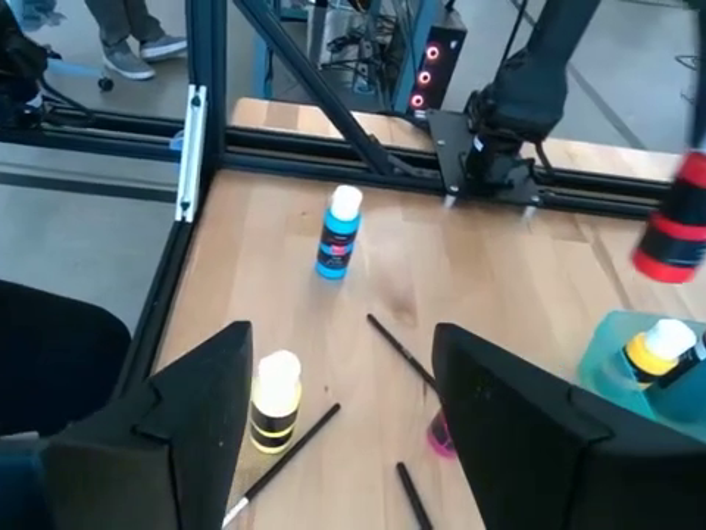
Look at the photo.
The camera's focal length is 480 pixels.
Where is the yellow bottle seen at 274,398 vertically relative to where my hand is pointing, in the wrist camera image? Round it. -> 14cm down
Right or left: which way to slide the gripper toward the yellow bottle seen at 274,398? -> left
How far should I advance the hand so its fingertips are level with the yellow bottle seen at 274,398? Round it. -> approx. 16cm
